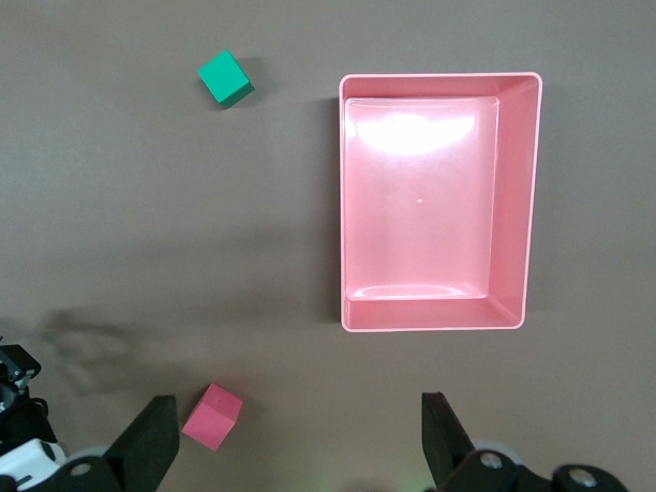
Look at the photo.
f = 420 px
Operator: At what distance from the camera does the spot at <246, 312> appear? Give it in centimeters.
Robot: 64.4 centimeters
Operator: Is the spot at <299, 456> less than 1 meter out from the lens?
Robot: Yes
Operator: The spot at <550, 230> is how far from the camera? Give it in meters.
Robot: 0.617 meters
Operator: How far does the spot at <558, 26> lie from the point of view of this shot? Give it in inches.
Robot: 22.1 inches
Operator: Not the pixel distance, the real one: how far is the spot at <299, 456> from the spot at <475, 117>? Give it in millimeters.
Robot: 603 millimeters
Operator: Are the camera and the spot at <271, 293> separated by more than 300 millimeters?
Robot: Yes
